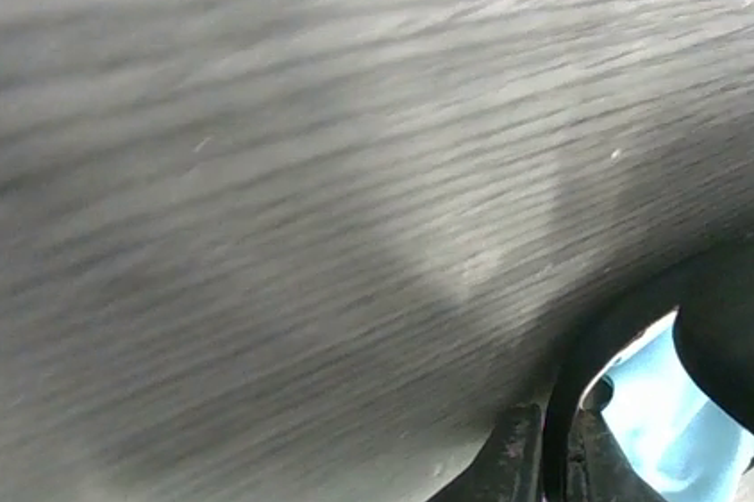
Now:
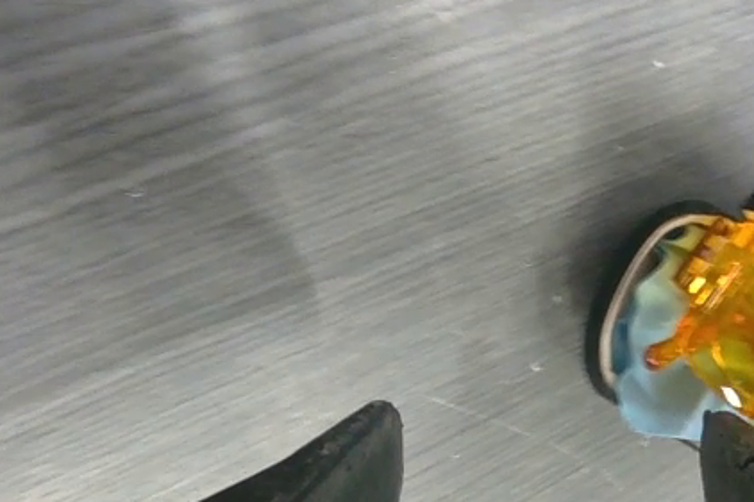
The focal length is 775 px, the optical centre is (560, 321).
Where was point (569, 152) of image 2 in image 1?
[481, 278]
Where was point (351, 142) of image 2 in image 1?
[107, 293]
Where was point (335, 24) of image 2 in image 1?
[74, 75]
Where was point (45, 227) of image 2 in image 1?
out of view
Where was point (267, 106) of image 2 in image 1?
out of view
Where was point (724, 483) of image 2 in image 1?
on the gripper
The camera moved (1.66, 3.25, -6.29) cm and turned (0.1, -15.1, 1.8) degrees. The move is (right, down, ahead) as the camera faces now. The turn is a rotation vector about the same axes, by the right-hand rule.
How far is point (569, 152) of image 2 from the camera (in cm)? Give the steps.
In image 1: (481, 278)
Lens distortion: small
Without the rotation = (481, 278) rotated by (-0.1, 15.1, -1.8) degrees = (685, 278)
Disparity in y = 278 − 152 = 126 px
Pixels from centre = 278 − 321 = -43 px
Depth = (focal length × move down − pixels from centre × move ahead) ÷ disparity = (775 × 3.25 − (-43) × (-6.29)) ÷ 126 = (2518.75 − 270.47) ÷ 126 = 2248.28 ÷ 126 = 17.8 cm
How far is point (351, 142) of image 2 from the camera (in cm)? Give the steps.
In image 1: (107, 293)
Lens distortion: small
Without the rotation = (107, 293) rotated by (-0.1, 15.1, -1.8) degrees = (349, 307)
Disparity in y = 307 − 142 = 165 px
Pixels from centre = 307 − 321 = -14 px
Depth = (focal length × move down − pixels from centre × move ahead) ÷ disparity = (775 × 3.25 − (-14) × (-6.29)) ÷ 165 = (2518.75 − 88.06) ÷ 165 = 2430.69 ÷ 165 = 14.7 cm
